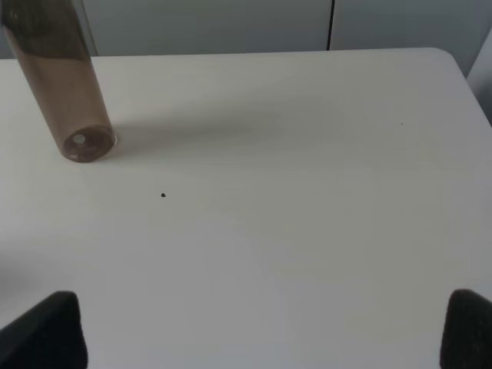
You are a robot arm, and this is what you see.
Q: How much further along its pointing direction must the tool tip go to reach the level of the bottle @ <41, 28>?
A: around 32.1 centimetres
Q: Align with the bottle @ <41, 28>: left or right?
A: left
